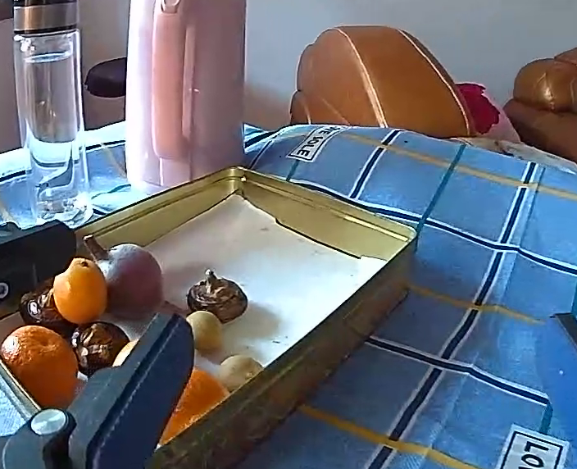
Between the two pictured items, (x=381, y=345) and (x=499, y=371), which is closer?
(x=499, y=371)

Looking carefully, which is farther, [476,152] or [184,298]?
[476,152]

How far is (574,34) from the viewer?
2.40m

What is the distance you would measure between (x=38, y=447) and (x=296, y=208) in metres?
0.38

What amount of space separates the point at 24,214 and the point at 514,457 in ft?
1.56

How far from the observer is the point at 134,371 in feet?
0.34

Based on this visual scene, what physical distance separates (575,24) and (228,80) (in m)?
2.74

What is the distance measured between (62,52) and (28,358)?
27.7 centimetres

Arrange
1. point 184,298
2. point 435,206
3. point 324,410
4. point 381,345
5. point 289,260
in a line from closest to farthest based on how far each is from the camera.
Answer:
1. point 324,410
2. point 381,345
3. point 184,298
4. point 289,260
5. point 435,206

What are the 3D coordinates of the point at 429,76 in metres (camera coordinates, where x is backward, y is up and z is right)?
(-1.347, 0.450, 0.399)

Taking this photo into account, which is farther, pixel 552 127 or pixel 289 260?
pixel 552 127

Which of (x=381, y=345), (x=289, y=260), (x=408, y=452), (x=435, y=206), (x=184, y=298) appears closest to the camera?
(x=408, y=452)

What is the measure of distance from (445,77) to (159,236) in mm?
1183

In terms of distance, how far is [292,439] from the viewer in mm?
262

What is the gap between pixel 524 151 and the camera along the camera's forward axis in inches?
62.33

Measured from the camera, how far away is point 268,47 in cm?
245.0

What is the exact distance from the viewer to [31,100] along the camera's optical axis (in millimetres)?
401

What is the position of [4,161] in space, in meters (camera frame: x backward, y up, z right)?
(-0.512, 0.073, -0.331)

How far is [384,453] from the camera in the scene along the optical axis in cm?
25.1

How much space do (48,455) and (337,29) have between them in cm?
169.4

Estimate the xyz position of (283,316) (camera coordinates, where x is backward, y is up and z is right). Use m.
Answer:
(-0.350, -0.058, -0.004)

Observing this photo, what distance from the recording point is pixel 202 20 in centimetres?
43.4

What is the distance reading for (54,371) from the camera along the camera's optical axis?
248mm
